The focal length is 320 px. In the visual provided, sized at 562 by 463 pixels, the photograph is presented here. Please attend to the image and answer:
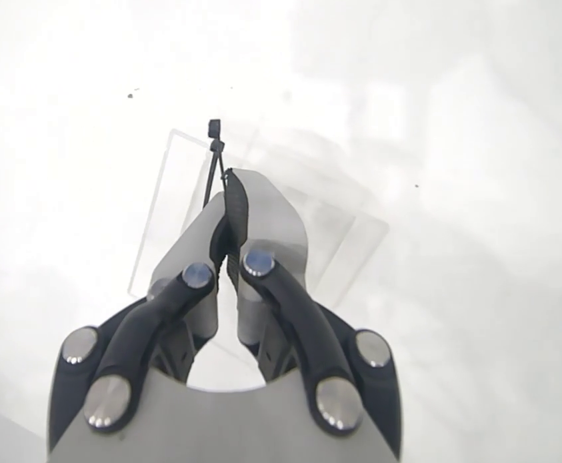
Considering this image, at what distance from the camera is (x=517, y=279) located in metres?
0.156

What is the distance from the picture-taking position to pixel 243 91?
138mm

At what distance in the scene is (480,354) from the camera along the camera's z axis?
6.86 inches

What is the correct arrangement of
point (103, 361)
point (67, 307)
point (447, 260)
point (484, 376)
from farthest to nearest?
point (67, 307) → point (484, 376) → point (447, 260) → point (103, 361)

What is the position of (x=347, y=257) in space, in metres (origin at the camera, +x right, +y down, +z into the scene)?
(0.033, 0.011, 0.166)

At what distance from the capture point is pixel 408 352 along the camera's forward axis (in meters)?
0.182

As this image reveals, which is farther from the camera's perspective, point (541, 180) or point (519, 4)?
point (541, 180)

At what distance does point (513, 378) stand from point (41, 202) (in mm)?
297

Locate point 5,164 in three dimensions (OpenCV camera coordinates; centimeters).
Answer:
(-20.0, -4.9, 18.3)

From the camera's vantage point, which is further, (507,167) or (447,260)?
(447,260)

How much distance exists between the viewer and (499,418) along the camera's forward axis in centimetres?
18.6

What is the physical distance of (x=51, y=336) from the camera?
24.5 cm

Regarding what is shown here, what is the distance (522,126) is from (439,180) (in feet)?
0.108

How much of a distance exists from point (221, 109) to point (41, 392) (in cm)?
33.2

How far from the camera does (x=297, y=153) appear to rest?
14.7 cm

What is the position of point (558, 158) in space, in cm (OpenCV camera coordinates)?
(10.6, -3.0, 13.2)

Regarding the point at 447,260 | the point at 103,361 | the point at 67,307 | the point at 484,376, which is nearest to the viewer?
the point at 103,361

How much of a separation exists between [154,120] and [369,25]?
0.368ft

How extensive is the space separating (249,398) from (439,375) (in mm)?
150

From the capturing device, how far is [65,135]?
6.50 inches

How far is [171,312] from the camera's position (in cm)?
6.8

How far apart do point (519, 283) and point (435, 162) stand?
0.220 feet

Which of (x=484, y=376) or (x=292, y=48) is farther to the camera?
(x=484, y=376)
